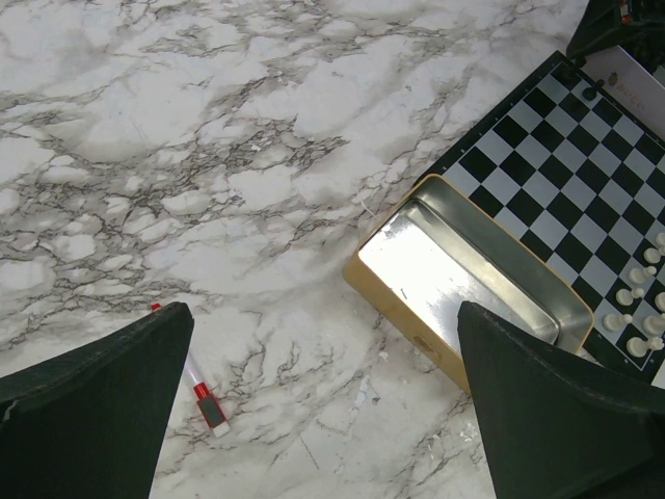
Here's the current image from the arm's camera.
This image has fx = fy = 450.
How far would I have to move to get from the small red-capped marker at (x=202, y=390) to the board at (x=586, y=177) in a straight line? Answer in mm. No need to be exact. Answer in JSON. Answer: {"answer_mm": 432}
whether the board at (x=586, y=177) is farther from the viewer than the small red-capped marker at (x=202, y=390)
Answer in JSON. Answer: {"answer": true}
Pick the nearer of the point at (x=34, y=146) and the point at (x=214, y=398). Answer in JSON. Answer: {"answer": "point at (x=214, y=398)"}
How far is the point at (x=121, y=99) from where the picture was taken? Answer in mm. No need to be exact. Answer in JSON. Answer: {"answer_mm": 420}
Farther one, the point at (x=463, y=243) or the point at (x=29, y=461)? Answer in JSON. Answer: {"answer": "point at (x=463, y=243)"}
In this picture, how far from the camera is the point at (x=330, y=40)? Answer in mm. No need to be exact. Answer in JSON. Answer: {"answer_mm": 495}
Please tell me the depth of the point at (x=344, y=379) as seen from the camera. Answer in mm. No need to be exact. Answer in JSON. Answer: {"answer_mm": 364}
Work out how far the point at (x=330, y=40) is from the point at (x=121, y=99). Answer in mm. No need to be exact. Answer in JSON. Answer: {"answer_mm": 227}
